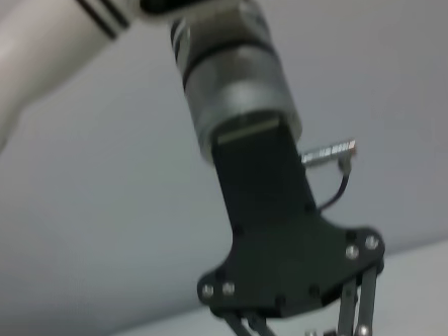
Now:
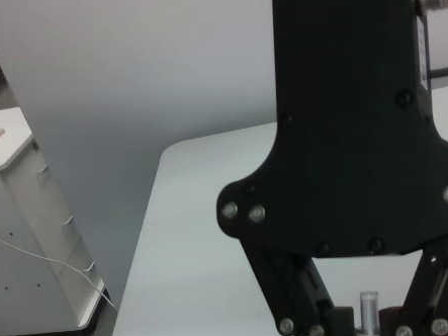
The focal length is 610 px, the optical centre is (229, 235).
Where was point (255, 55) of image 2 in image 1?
[177, 252]
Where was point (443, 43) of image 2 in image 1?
hidden
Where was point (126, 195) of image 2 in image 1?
out of view
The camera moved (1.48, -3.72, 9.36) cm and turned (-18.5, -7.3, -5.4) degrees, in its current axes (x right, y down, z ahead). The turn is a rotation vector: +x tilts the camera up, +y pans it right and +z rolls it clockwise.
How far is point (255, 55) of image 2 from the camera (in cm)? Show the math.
Same point in image 1: (177, 252)
Lens distortion: small
Corrected for the turn = (177, 252) rotated by (18.5, 7.3, 5.4) degrees = (263, 48)
Disparity in x = 263 − 255 = 8 px, too small to triangulate
Depth ≈ 73.1 cm
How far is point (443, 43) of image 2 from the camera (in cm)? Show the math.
Same point in image 1: hidden, so can't triangulate
Depth ≈ 72.2 cm
